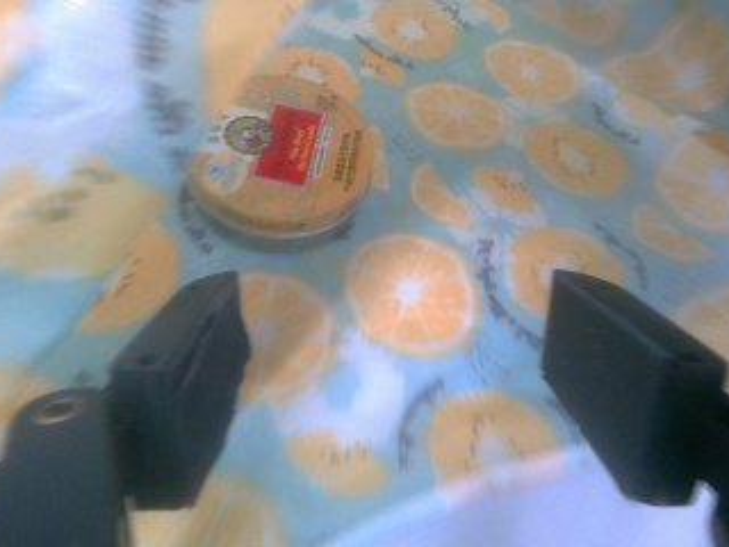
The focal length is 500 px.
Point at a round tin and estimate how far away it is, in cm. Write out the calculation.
Pixel: (279, 160)
Edges: (214, 123), (357, 204)
Size in the image = √((357 − 214)² + (204 − 123)²) = 164 px
Physical size ≈ 6.3 cm
Depth = focal length × physical size ÷ size in the image = 500 × 6.3 ÷ 164 = 19.2 cm
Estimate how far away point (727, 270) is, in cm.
21.5
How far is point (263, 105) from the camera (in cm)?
19.4
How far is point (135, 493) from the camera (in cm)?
6.9
